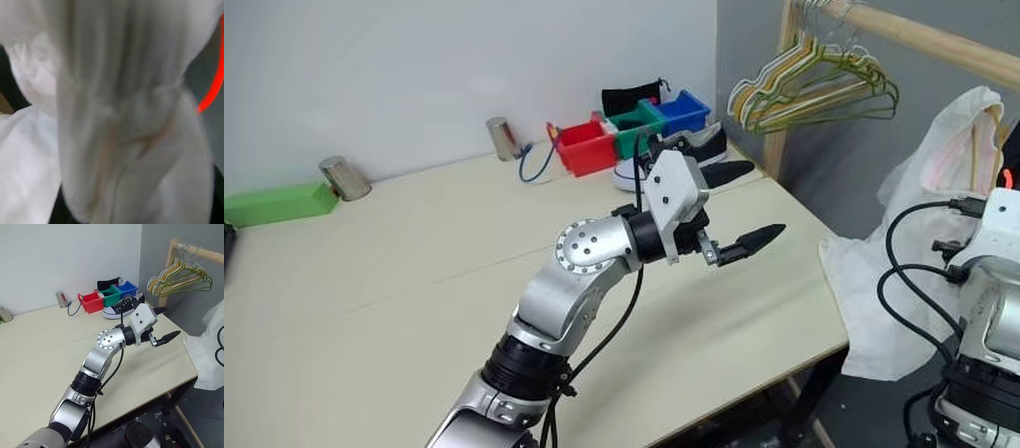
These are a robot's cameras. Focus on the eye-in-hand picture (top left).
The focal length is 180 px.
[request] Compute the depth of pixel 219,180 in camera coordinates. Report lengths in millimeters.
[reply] 68 mm.
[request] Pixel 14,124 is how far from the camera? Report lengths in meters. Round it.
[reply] 0.20 m.
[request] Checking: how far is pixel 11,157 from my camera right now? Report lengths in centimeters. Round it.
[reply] 17 cm.
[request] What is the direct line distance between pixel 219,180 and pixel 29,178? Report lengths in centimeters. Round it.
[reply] 14 cm.
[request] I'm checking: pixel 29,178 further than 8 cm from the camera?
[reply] Yes.
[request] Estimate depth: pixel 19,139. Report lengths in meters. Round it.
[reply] 0.18 m.
